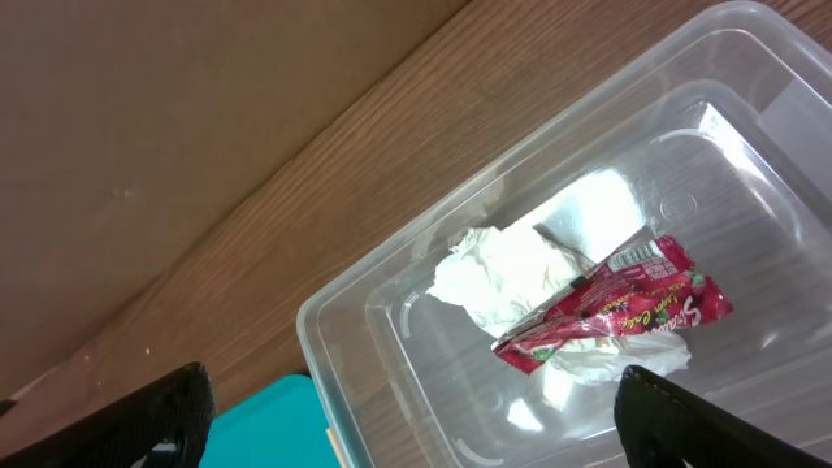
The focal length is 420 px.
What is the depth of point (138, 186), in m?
0.394
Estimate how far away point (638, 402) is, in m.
0.086
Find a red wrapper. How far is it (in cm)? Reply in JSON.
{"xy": [642, 294], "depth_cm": 24.7}
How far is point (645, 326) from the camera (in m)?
0.241
